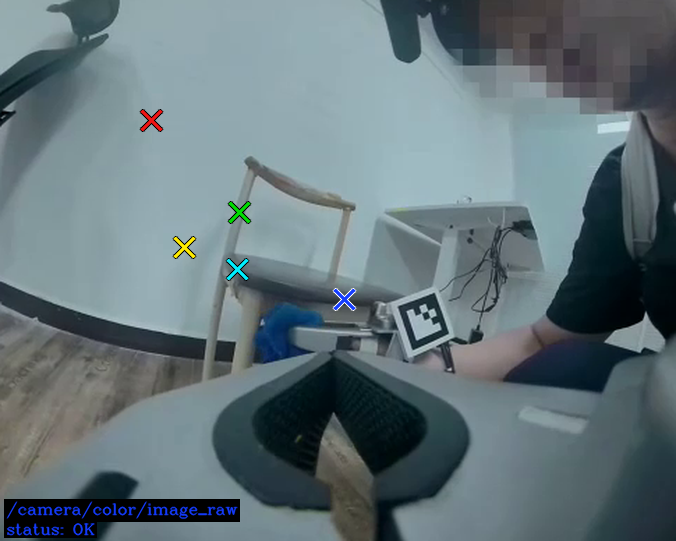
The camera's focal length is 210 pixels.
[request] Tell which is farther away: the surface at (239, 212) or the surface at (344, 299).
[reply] surface at (239, 212)
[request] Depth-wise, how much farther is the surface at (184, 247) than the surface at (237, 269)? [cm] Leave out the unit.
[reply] 32.3
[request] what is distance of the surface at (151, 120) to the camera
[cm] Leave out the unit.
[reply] 44.3
